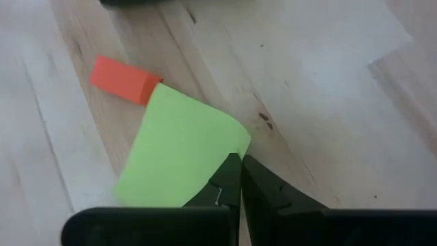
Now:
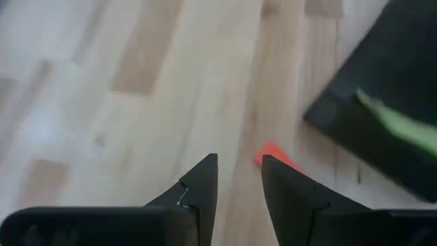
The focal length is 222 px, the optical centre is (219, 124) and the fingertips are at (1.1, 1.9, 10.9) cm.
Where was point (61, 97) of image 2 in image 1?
out of view
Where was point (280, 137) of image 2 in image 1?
[107, 41]
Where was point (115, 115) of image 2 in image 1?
out of view
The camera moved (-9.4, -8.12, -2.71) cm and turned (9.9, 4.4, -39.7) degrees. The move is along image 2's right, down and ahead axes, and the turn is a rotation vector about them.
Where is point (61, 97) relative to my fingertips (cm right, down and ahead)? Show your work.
Match in image 1: out of view, so can't triangulate
Depth by eye ~ 21.8 cm
Right of the camera ~ -15.7 cm
Down from the camera ~ -2.7 cm
From the fingertips = (right, down, depth) - fingertips = (-15.7, -2.7, 21.8) - (1.1, 1.9, 10.9) = (-16.8, -4.6, 10.9) cm
Between the fingers? no
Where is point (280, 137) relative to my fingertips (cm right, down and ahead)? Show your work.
Match in image 1: (107, 41)
Lens distortion: small
Without the rotation = (107, 41) rotated by (-9.9, -4.4, 39.7) degrees = (160, 23)
Parallax in x = 160 - 280 = -120 px
Pixels from centre = 160 - 219 = -59 px
Depth = (focal length * move right - pixels from centre * move ahead) / parallax = (222 * (-9.4) - (-59) * (-2.71)) / (-120) = (-2086.8 - 159.89) / (-120) = -2246.69 / (-120) = 18.7 cm
Right of the camera = (x - centre x) * depth / focal length = (280 - 219) * 18.7 / 222 = 5.1 cm
Down from the camera = (y - centre y) * depth / focal length = (137 - 124) * 18.7 / 222 = 1.1 cm
From the fingertips = (right, down, depth) - fingertips = (5.1, 1.1, 18.7) - (1.1, 1.9, 10.9) = (4.0, -0.8, 7.8) cm
Between the fingers? no
